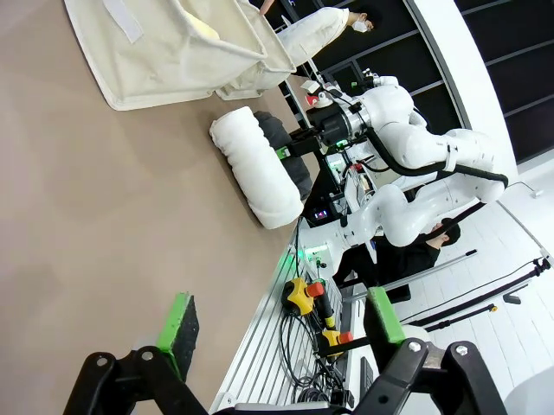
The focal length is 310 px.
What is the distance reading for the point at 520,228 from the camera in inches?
107.45

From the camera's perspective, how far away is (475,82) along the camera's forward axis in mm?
3349

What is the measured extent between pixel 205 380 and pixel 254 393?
33.2 cm

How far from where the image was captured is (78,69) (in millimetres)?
283

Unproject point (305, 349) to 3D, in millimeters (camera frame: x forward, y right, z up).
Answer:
(824, 85, -388)

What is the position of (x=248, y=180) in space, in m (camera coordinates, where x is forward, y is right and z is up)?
(0.504, -0.045, 0.052)

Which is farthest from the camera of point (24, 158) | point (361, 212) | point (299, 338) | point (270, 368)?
point (361, 212)

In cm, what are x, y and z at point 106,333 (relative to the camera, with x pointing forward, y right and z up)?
(22.1, -14.0, -10.1)

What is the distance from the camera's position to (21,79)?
0.208m

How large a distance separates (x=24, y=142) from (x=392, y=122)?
2.134 feet

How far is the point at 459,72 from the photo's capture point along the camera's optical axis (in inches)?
133.31

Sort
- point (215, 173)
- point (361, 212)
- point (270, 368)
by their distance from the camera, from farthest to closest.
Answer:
point (361, 212)
point (270, 368)
point (215, 173)

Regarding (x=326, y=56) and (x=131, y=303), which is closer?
(x=131, y=303)

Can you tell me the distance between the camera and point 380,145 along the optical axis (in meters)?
0.630

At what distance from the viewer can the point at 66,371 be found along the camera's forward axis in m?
0.173

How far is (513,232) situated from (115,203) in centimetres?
375.4

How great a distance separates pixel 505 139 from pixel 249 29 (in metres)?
4.408

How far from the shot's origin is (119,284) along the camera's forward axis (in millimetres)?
254

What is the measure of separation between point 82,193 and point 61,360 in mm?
150

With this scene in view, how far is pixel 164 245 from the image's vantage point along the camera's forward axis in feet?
1.070

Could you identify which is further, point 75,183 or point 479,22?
point 479,22

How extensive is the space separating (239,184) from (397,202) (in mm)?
602

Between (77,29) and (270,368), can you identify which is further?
(270,368)
